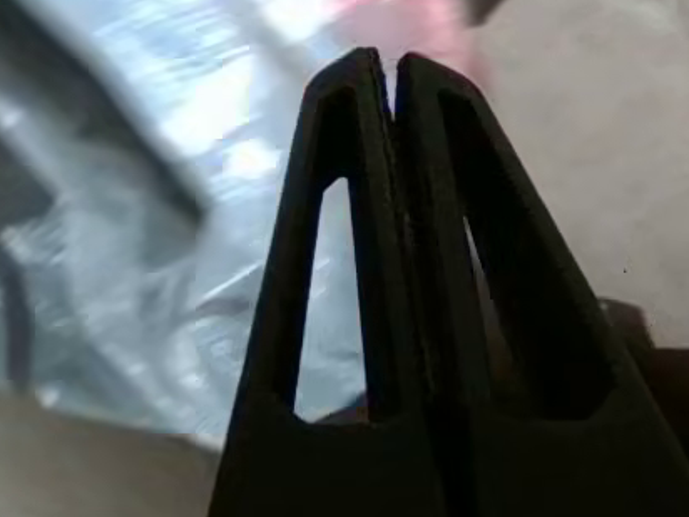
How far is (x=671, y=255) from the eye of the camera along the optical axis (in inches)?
23.54

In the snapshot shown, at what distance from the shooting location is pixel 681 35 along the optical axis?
0.50 metres

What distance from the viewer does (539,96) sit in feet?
1.81

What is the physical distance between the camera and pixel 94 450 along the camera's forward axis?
104.8cm

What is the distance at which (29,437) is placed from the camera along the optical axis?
1.08m
